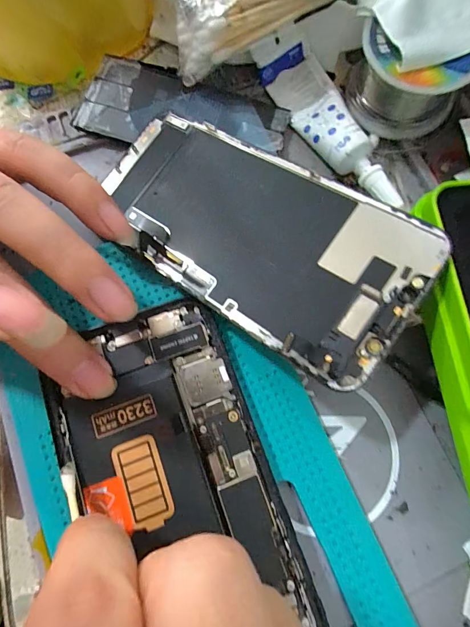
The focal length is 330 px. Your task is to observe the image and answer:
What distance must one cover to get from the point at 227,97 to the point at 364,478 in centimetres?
19.2

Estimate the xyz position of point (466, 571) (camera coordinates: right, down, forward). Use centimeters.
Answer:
(8.9, 9.9, 12.8)

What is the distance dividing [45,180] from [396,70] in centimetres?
15.0

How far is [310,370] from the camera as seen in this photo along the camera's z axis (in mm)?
116

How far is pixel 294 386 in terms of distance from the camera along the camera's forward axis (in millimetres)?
139

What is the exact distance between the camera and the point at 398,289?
116mm

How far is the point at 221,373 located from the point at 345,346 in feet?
0.161

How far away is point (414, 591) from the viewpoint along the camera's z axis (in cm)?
12.7

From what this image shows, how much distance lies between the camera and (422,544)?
0.427 feet

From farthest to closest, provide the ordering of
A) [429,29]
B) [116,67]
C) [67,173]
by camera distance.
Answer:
[116,67] → [429,29] → [67,173]

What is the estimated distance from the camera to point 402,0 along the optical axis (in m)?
0.145

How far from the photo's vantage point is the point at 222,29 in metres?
0.153

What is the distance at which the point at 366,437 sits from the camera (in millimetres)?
140

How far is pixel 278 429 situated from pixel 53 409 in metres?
0.088

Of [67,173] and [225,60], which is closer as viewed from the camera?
[67,173]

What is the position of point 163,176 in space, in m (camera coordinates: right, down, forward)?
(-0.033, -0.063, 0.154)

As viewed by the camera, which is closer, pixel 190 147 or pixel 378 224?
pixel 378 224

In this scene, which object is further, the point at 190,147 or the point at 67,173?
the point at 190,147

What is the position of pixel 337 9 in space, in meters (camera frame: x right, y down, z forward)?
(0.048, -0.141, 0.155)

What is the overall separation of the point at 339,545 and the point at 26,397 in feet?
0.441

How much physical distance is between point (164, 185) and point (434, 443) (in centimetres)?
16.2

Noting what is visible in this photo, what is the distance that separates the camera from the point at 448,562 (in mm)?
129

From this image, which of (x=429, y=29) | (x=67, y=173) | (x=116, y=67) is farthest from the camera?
(x=116, y=67)
